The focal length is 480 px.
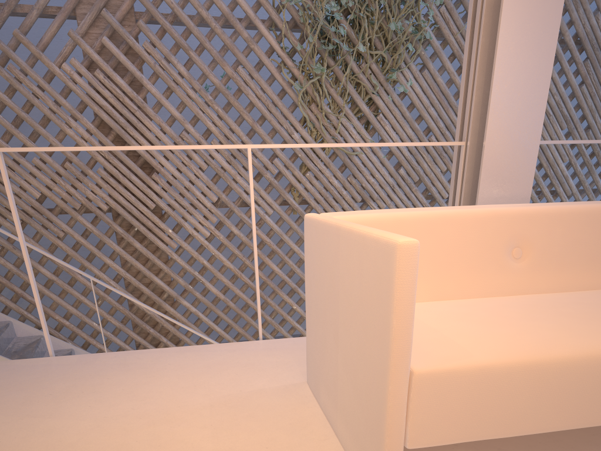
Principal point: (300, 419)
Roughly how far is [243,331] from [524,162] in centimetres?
184

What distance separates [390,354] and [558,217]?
601 millimetres

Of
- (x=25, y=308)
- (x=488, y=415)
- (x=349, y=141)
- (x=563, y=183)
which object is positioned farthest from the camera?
(x=25, y=308)

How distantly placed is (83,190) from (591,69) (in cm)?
290

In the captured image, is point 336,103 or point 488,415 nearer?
point 488,415

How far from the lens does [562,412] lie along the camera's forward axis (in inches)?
25.0

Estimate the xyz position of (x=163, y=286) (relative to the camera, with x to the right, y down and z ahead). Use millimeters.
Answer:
(-730, -711, 2573)

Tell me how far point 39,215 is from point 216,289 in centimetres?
89

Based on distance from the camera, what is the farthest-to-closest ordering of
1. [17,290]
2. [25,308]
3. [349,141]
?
1. [25,308]
2. [349,141]
3. [17,290]

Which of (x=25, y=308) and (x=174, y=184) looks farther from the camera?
(x=25, y=308)

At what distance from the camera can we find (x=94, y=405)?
1.00m

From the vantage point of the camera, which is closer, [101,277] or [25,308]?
[101,277]

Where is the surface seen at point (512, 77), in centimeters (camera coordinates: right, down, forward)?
(49, -80, 113)

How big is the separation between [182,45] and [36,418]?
2.08 m

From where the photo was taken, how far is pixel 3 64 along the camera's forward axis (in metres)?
2.07

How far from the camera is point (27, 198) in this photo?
2.24 metres

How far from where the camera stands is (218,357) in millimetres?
1246

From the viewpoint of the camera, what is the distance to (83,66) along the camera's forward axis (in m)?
2.10

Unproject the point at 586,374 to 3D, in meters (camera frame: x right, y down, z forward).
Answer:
(0.36, -0.06, 0.62)

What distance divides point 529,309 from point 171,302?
2280mm

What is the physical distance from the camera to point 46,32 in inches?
81.3

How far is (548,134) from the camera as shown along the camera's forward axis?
9.47 feet

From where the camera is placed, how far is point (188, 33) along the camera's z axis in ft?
7.25
